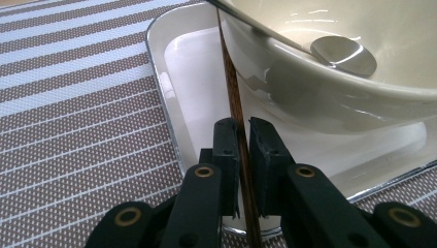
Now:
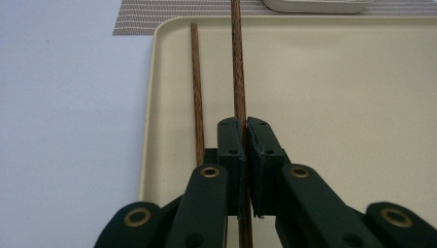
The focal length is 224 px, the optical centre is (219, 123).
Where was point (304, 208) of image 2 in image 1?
on the gripper
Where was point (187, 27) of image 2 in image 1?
out of view
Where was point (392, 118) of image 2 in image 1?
out of view
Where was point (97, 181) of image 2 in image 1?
out of view
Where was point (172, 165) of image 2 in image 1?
out of view
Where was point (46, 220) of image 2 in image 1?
out of view
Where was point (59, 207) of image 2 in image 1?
out of view
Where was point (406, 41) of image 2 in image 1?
out of view
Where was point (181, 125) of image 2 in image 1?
out of view
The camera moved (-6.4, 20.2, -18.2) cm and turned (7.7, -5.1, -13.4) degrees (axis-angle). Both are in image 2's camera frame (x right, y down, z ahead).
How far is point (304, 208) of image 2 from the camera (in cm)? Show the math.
In image 1: it moves with the camera, so can't triangulate
Depth by eye ≈ 5.6 cm
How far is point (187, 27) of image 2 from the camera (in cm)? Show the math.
In image 1: out of view, so can't triangulate
Depth by eye ≈ 23.6 cm
